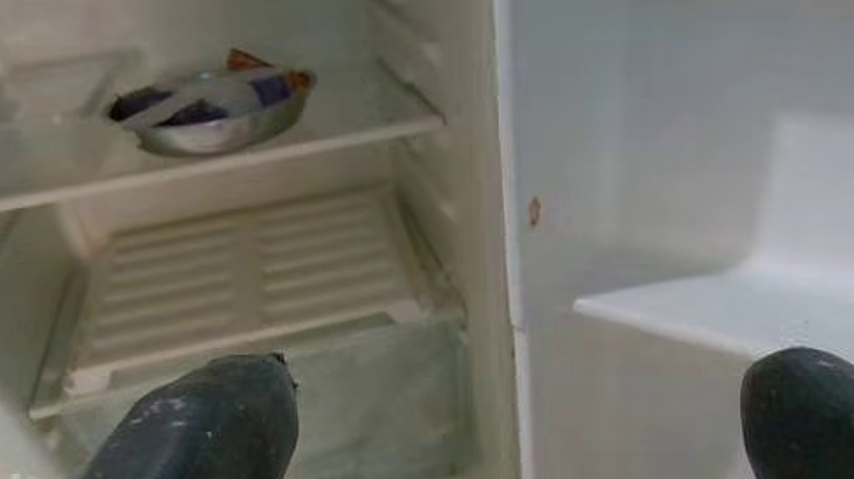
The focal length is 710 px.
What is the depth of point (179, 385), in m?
0.079
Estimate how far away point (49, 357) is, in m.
0.642
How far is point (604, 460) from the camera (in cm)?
52.1
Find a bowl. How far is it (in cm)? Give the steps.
Position in the image: (214, 137)
Edges: (152, 151), (304, 100)
Apparent size = sqrt((304 - 152)**2 + (151 - 100)**2) = 160 px
Real size ~ 12.4 cm
Distance = focal length * real size / apparent size = 710 * 12.4 / 160 = 55.0 cm
